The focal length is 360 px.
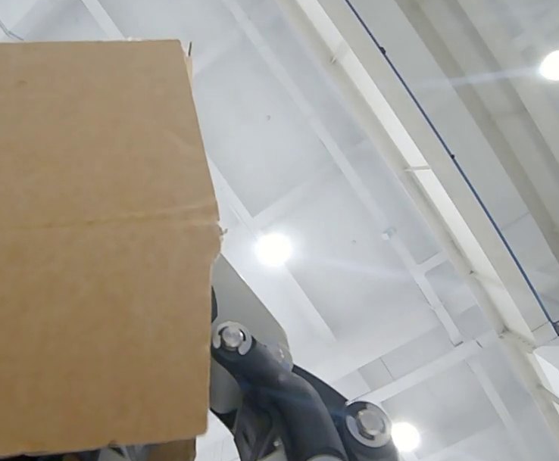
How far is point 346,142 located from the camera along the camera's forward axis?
4.874 meters

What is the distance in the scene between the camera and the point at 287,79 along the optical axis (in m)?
4.819

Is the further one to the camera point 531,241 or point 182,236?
point 531,241

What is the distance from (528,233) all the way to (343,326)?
7.418 feet

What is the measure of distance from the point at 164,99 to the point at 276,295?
505.0cm

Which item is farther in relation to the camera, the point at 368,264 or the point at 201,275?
the point at 368,264

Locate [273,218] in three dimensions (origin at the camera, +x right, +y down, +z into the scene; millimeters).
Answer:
(-90, -161, 5016)

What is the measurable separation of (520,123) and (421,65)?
3.714ft

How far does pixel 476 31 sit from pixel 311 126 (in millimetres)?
1858

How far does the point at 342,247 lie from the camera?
16.217 ft

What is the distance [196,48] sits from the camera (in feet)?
15.307

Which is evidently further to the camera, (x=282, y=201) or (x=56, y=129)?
(x=282, y=201)

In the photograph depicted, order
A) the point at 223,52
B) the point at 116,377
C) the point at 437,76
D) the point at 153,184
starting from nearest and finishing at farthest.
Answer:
1. the point at 116,377
2. the point at 153,184
3. the point at 437,76
4. the point at 223,52

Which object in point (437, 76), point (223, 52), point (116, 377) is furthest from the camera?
point (223, 52)

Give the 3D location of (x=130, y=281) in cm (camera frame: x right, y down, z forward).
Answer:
(-2.6, 0.9, 6.0)

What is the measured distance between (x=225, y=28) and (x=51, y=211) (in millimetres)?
5330

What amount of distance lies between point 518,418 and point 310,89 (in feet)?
14.819

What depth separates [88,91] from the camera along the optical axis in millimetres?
90

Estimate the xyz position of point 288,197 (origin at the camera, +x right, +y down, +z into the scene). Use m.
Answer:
(0.116, -0.433, 4.929)

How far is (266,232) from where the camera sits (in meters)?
5.059

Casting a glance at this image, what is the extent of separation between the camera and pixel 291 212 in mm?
4993

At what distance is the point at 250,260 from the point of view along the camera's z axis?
200.65 inches

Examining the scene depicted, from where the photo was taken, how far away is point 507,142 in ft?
14.292
